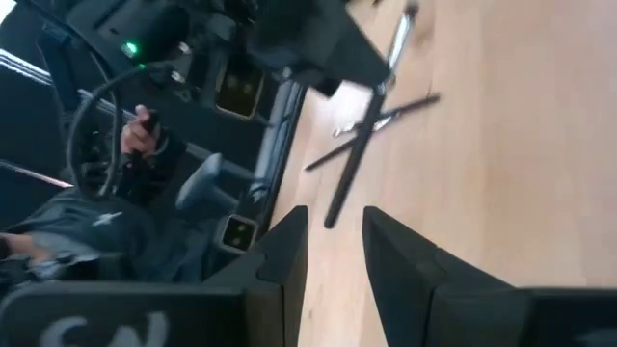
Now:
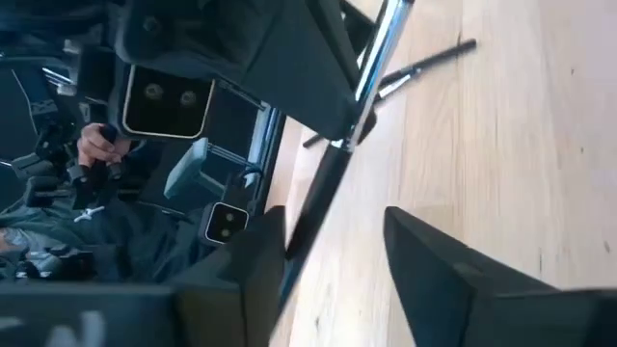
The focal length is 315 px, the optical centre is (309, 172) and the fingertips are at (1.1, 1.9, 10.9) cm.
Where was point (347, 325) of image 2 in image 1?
[334, 321]
